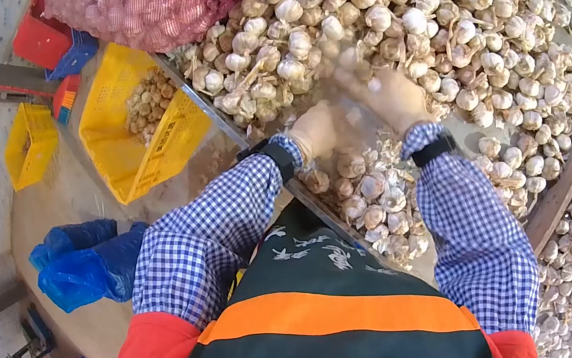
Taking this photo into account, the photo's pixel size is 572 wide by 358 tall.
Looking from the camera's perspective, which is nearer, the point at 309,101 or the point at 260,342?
the point at 260,342

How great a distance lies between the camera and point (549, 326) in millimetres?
442

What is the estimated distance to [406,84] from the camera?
0.397 meters

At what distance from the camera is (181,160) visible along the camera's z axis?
1.199 meters

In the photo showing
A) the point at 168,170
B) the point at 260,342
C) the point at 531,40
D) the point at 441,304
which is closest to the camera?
the point at 260,342

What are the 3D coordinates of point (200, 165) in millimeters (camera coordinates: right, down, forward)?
(-555, -84, 1775)

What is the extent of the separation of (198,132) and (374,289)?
100.6cm

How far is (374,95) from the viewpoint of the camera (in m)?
0.416

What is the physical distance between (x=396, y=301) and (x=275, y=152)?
257 millimetres

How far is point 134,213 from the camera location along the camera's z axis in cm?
238.6

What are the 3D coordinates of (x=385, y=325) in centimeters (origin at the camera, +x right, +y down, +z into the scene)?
(7.7, 12.3, 20.3)

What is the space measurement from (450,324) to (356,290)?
0.311 feet

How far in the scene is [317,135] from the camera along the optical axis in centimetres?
43.1

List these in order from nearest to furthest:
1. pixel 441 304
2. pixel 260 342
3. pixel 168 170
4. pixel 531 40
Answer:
pixel 260 342 < pixel 441 304 < pixel 531 40 < pixel 168 170

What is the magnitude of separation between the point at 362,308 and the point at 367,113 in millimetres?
389

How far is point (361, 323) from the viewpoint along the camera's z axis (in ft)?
0.674

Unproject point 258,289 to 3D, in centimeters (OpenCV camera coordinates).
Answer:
(-2.9, 9.9, 24.6)

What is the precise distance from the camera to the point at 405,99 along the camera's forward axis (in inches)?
15.15

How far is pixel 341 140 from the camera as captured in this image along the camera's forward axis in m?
0.514

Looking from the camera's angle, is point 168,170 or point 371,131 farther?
point 168,170

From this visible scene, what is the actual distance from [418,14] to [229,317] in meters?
0.516

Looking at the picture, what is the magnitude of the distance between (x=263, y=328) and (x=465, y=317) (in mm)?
187
